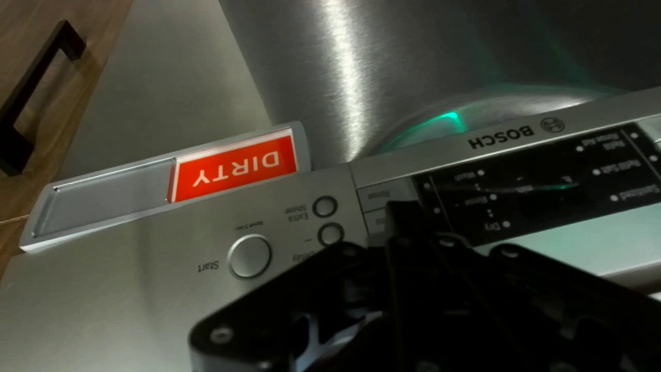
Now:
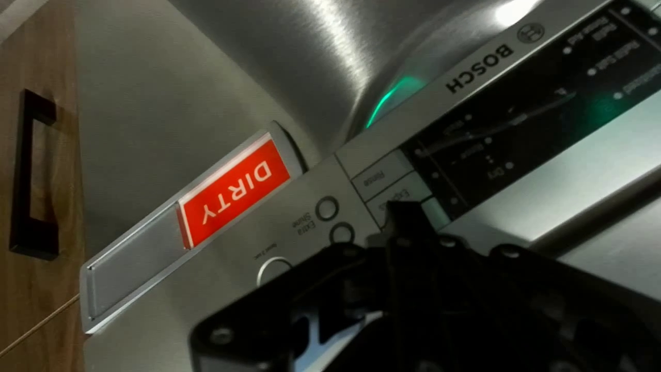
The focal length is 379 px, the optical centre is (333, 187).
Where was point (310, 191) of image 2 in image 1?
[312, 187]
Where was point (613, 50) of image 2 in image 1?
[618, 162]
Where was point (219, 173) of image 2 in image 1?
[228, 147]
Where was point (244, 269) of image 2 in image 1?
[220, 236]
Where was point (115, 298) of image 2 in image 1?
[70, 225]
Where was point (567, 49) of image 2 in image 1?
[579, 148]
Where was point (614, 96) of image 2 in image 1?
[611, 197]
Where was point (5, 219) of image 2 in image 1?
out of view
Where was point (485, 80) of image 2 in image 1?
[503, 148]
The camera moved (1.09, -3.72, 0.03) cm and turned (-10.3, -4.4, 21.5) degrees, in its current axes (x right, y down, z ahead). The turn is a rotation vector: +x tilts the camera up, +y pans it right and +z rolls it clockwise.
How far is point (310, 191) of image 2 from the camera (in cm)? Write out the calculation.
Match in image 1: (312, 187)
Lens distortion: small
With the camera's turn undone = (312, 187) rotated by (10.3, 4.4, -21.5) degrees = (329, 122)
Parallax in y = 122 - 191 = -69 px
Pixels from centre = 122 - 187 = -65 px
Depth = (focal length * move down - pixels from centre * move ahead) / parallax = (379 * (-3.72) - (-65) * 0.03) / (-69) = (-1409.88 - (-1.95)) / (-69) = -1407.93 / (-69) = 20.4 cm
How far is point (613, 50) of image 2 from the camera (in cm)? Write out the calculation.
Match in image 1: (618, 162)
Lens distortion: small
With the camera's turn undone = (618, 162) rotated by (10.3, 4.4, -21.5) degrees = (637, -34)
Parallax in y = -34 - 50 = -84 px
Pixels from centre = -34 - 187 = -221 px
Depth = (focal length * move down - pixels from centre * move ahead) / parallax = (379 * (-3.72) - (-221) * 0.03) / (-84) = (-1409.88 - (-6.63)) / (-84) = -1403.25 / (-84) = 16.7 cm
